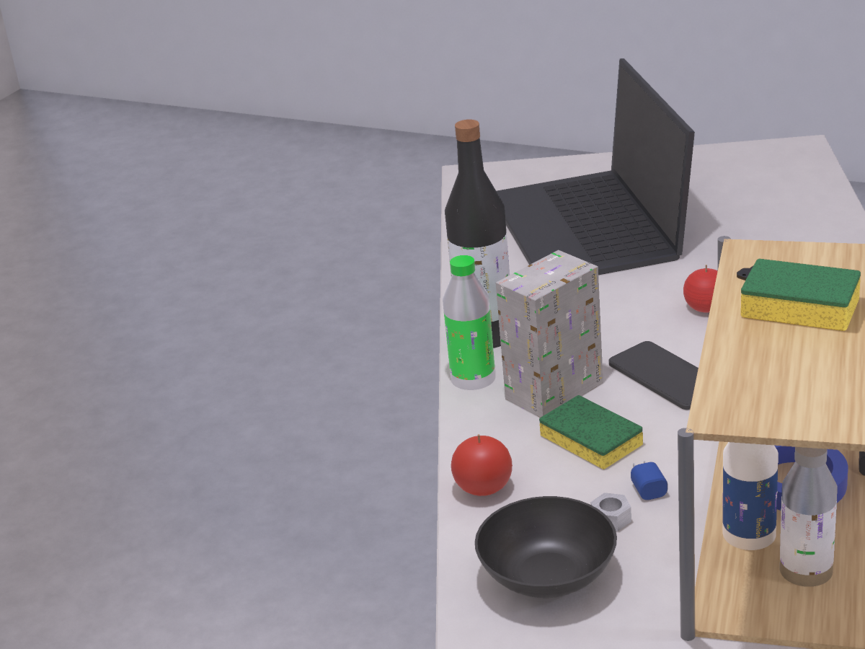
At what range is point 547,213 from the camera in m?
2.255

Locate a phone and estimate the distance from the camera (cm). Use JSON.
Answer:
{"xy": [658, 372], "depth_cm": 185.9}

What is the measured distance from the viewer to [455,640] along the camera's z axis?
1490 mm

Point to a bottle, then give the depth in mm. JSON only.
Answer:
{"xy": [808, 519], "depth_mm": 1456}

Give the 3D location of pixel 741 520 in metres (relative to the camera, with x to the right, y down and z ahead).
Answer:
(0.316, 0.200, 1.539)

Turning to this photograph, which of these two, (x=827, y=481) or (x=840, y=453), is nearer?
(x=827, y=481)

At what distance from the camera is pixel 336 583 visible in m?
3.051

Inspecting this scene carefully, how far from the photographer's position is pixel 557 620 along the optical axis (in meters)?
1.501

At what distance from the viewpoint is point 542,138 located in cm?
479.6

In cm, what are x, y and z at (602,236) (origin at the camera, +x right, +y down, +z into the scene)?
(24.7, -12.8, 217.6)

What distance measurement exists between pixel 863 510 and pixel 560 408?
14.64 inches

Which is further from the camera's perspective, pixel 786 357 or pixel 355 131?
pixel 355 131

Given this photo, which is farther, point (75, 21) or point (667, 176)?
point (75, 21)

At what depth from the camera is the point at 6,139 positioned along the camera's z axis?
5299 millimetres

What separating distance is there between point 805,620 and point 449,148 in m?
3.528

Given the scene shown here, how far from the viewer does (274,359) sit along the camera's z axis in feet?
12.571

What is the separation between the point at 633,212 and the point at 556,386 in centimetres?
51.2

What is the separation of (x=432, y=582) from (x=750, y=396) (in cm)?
172.9

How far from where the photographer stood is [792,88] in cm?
433.4
